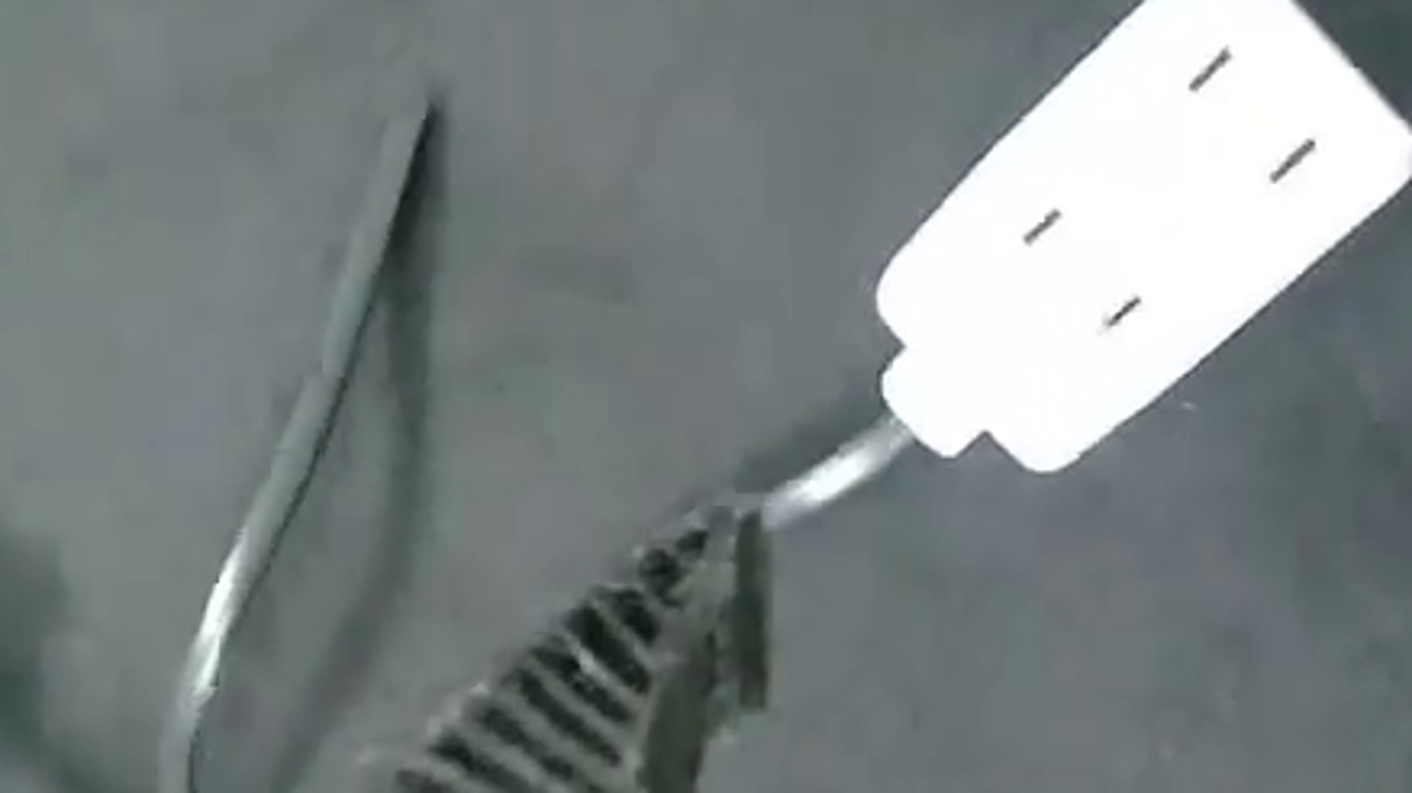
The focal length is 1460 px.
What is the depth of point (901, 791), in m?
0.185
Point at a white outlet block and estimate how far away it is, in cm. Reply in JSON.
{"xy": [1216, 143], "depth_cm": 13.9}
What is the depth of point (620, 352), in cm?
18.2
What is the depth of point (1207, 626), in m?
0.172
